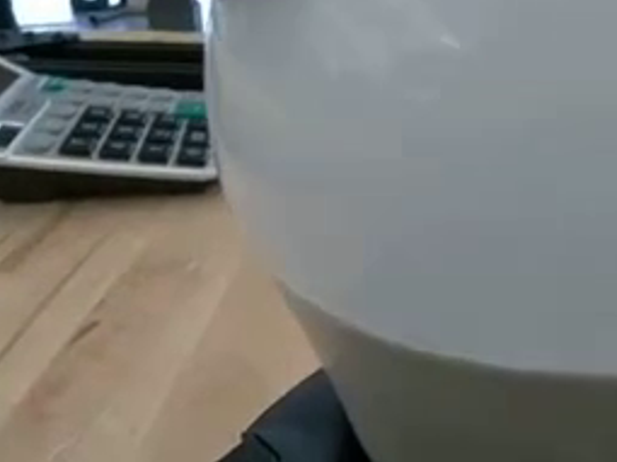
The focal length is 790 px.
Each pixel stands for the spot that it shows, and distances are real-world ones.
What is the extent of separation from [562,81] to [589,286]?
0.01 m

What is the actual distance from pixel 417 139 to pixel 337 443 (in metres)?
0.04

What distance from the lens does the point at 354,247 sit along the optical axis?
0.06m

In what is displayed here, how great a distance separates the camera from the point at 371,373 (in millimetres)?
60

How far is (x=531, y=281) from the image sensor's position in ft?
0.17

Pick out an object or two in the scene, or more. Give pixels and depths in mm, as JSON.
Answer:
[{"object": "lightbulb", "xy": [574, 148], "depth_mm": 48}]

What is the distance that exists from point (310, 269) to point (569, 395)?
0.069 feet

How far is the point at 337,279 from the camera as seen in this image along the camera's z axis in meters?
0.06

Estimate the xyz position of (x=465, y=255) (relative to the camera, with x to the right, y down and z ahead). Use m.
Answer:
(0.011, 0.002, 0.052)

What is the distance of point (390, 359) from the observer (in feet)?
0.19

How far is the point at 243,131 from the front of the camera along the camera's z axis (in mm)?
62

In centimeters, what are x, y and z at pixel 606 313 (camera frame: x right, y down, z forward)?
(2.0, 0.6, 5.0)

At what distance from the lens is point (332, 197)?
5.6 centimetres

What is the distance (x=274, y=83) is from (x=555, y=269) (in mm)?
24

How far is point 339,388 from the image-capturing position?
69mm
